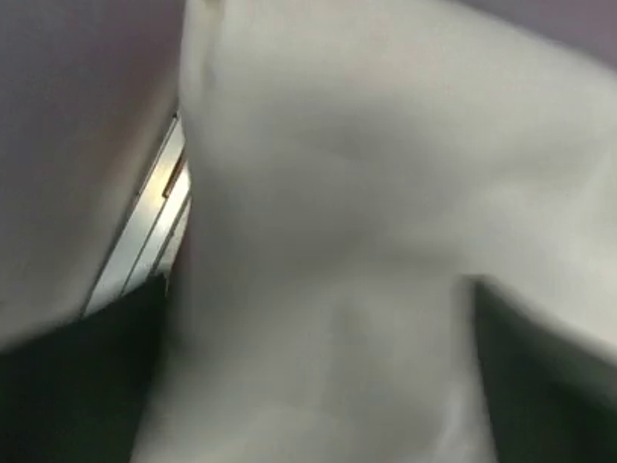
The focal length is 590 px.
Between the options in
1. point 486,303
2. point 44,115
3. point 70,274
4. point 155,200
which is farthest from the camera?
point 155,200

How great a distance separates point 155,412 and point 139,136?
18.6 cm

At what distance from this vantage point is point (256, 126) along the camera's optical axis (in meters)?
0.152

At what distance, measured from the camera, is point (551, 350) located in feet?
0.308

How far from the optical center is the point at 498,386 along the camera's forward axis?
10.9 cm

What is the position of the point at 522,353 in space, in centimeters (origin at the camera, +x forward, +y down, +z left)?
(9.4, 2.0, -3.4)

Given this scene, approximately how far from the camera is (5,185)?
184 millimetres

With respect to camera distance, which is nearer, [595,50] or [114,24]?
[114,24]

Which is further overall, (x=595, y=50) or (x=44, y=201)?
(x=595, y=50)

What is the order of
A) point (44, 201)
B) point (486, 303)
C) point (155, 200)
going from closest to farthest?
point (486, 303) < point (44, 201) < point (155, 200)

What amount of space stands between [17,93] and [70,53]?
0.025 m

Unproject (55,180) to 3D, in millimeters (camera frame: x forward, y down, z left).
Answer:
(219, -19, 92)

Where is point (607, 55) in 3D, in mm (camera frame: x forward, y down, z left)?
(323, -100, -170)

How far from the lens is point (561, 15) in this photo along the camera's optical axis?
312 mm

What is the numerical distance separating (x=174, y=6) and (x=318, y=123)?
0.128 m

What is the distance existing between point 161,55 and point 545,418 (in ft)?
0.769

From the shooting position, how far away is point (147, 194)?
32.0cm

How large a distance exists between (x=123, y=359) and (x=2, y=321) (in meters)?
0.144

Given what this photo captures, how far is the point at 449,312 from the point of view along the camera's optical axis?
0.168m

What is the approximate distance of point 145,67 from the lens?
25.4cm

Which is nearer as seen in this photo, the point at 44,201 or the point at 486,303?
the point at 486,303

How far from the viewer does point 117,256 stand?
1.049 ft

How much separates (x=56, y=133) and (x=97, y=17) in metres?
0.041
